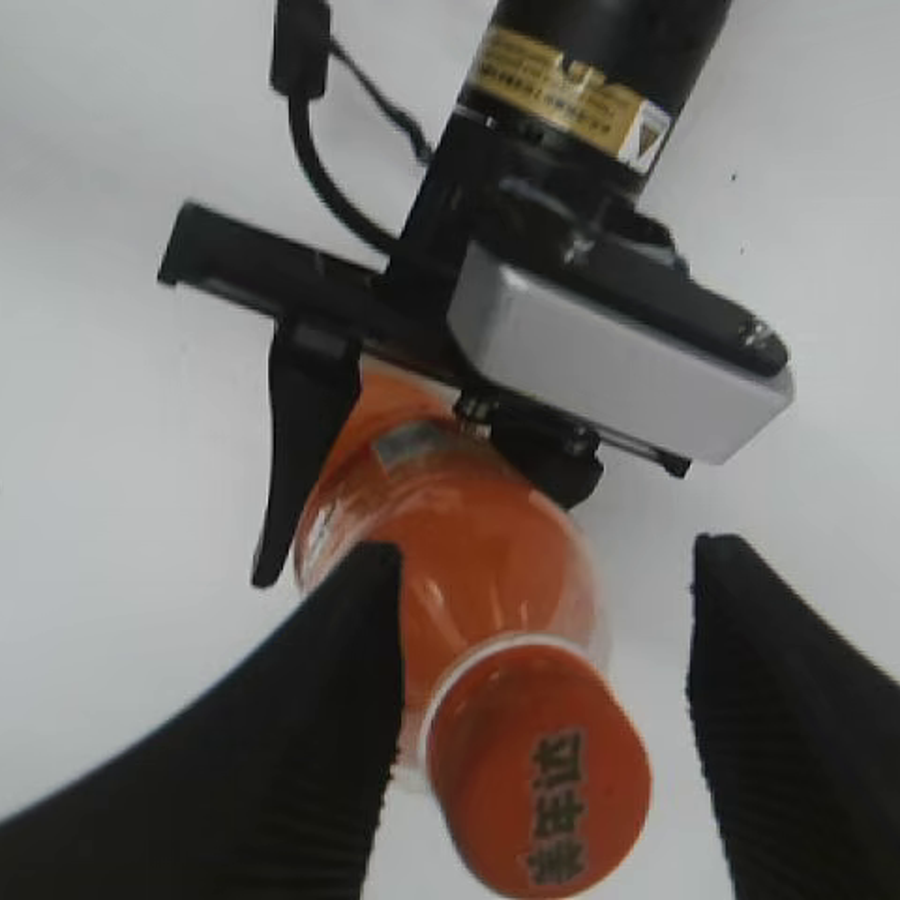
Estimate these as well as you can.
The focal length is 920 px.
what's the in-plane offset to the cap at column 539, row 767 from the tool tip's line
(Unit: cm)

left 0.2 cm, down 1.3 cm

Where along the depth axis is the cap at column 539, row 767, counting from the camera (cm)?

about 11.3 cm

